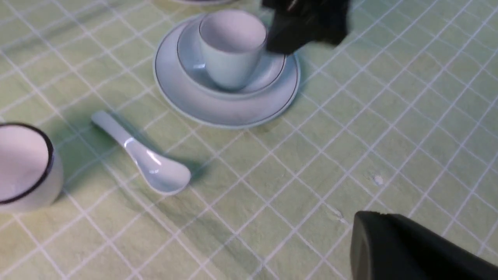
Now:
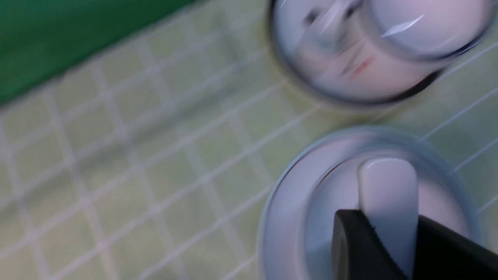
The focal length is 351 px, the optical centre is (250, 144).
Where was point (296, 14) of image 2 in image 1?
out of view
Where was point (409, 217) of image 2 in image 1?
on the gripper
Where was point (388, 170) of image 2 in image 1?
moved
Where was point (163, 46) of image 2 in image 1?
out of view
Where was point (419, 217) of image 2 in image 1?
on the gripper
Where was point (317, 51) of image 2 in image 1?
out of view
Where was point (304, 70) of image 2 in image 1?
out of view
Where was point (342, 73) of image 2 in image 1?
out of view
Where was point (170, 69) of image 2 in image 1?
out of view
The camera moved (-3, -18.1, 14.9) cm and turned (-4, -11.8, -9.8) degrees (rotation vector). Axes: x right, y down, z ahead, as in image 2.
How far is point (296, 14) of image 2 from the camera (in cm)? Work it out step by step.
Same point in image 1: out of view, so can't triangulate
Depth ~ 32.0 cm
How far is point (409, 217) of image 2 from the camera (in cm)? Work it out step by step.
Same point in image 1: it moves with the camera, so can't triangulate
Depth ~ 10.8 cm
